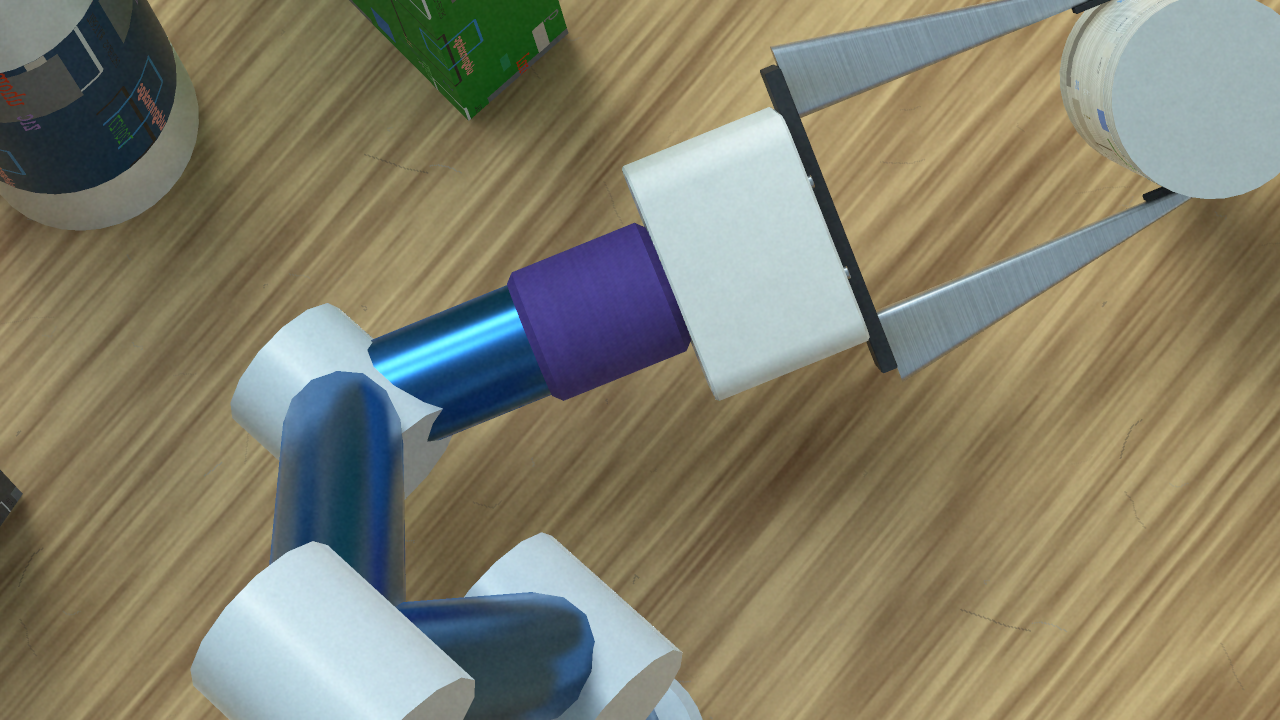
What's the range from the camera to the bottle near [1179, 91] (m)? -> 1.22 metres
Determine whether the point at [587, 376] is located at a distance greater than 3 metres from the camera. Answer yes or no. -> no
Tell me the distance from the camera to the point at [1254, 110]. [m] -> 1.22 metres
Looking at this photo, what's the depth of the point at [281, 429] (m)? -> 1.27 metres
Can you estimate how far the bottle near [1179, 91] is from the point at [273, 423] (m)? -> 0.33 metres
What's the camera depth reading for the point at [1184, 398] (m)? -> 1.37 metres
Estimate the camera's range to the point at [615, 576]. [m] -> 1.37 metres
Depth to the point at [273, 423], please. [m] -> 1.27 metres
